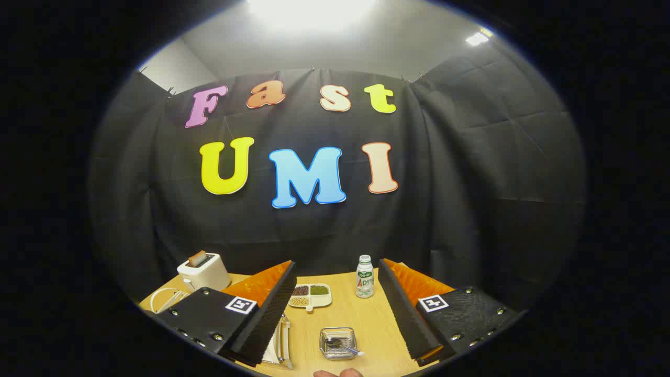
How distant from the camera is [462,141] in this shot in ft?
2.164

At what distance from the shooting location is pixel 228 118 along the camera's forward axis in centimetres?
64.9

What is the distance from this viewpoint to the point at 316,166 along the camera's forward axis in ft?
2.468

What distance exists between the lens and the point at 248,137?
67.9cm

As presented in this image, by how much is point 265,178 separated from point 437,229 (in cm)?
91.1

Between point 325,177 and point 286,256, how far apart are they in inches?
18.02

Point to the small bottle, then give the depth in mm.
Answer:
(365, 283), 459 mm

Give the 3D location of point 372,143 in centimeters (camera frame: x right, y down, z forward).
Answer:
(16.5, -29.7, 81.4)

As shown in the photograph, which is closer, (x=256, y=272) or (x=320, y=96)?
(x=256, y=272)

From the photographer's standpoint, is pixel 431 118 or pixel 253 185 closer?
pixel 253 185

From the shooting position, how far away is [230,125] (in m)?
0.654

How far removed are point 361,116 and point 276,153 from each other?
1.589 feet

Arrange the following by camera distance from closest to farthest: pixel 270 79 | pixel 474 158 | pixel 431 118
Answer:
pixel 474 158
pixel 270 79
pixel 431 118

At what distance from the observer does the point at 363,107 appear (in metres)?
0.805

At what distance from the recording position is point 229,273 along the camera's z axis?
0.648 meters

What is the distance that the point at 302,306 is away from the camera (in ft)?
1.404

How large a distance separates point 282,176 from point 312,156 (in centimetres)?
16.8

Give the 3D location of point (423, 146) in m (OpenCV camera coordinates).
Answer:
(0.467, -0.315, 0.843)
